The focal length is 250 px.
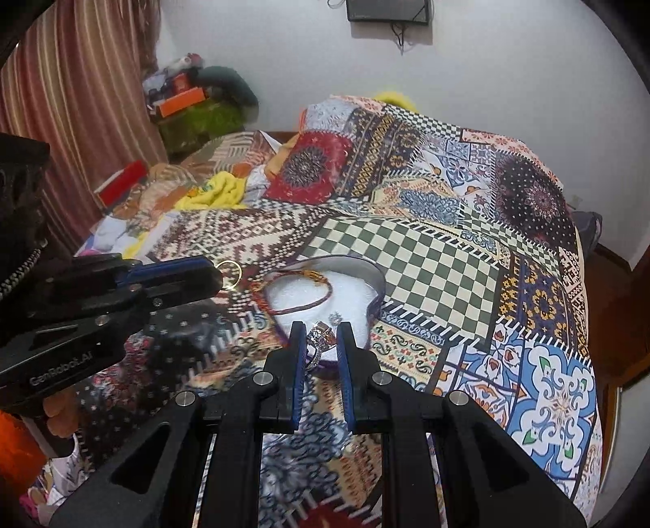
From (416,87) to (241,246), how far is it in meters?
1.260

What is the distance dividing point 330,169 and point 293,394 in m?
0.512

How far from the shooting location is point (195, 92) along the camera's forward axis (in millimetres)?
1051

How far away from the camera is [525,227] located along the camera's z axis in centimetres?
38.7

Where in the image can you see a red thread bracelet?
[302, 303]

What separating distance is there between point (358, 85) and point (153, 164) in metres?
1.462

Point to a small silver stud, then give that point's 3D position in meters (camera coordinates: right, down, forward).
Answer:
(336, 316), at (0.014, 0.035, 0.185)

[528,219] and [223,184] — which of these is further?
[223,184]

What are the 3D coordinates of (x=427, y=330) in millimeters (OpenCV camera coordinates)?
(94, 53, 197)

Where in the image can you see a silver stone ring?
[319,339]

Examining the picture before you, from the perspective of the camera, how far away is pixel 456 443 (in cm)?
4.8

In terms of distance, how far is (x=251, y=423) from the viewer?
0.058 meters

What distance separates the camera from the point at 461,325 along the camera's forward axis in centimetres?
19.6

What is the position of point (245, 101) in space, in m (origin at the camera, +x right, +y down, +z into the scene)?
(-0.474, -1.102, 1.335)

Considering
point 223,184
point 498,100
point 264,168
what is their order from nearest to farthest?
point 223,184, point 264,168, point 498,100

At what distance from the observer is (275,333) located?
0.204m

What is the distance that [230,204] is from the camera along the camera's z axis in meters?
0.551

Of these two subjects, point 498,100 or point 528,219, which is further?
point 498,100

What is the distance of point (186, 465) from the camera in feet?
0.145

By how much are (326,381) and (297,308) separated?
0.059 m
